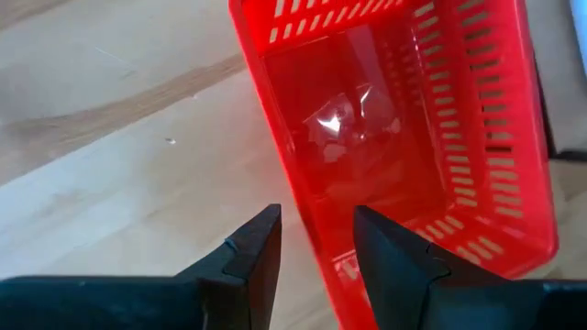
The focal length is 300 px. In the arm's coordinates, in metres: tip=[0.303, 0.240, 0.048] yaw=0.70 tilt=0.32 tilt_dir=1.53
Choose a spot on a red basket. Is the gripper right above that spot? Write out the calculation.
Red basket: at (394, 78)
Spot straight below the gripper: (322, 219)
Gap right in the image ≈ 0.060 m
Gap up in the image ≈ 0.062 m
Image right, in the arm's axes = (cos(yaw), sin(yaw)) = (cos(0.70), sin(0.70)) = (0.765, 0.644)
Image up, in the arm's axes = (-sin(yaw), cos(yaw)) = (-0.644, 0.765)
Move = gap right × image right + gap up × image up = 0.060 × (0.765, 0.644) + 0.062 × (-0.644, 0.765) = (0.006, 0.086) m
New position = tip + move = (0.303, 0.240) + (0.006, 0.086) = (0.309, 0.326) m
Length of the move = √(0.006² + 0.086²) = 0.086 m
Lined up (within 0.02 m)? 0.086 ≥ 0.02, so no
